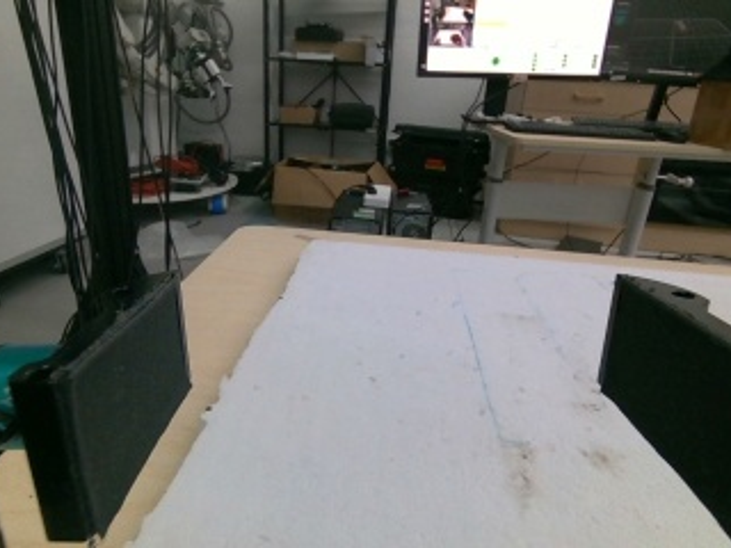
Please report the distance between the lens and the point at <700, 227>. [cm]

262.5 centimetres

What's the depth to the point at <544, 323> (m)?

0.360 metres

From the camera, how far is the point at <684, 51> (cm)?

176.3 centimetres

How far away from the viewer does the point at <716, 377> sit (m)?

0.072 metres

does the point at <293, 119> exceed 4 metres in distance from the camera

no

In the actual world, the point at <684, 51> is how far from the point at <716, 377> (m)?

2.147 metres

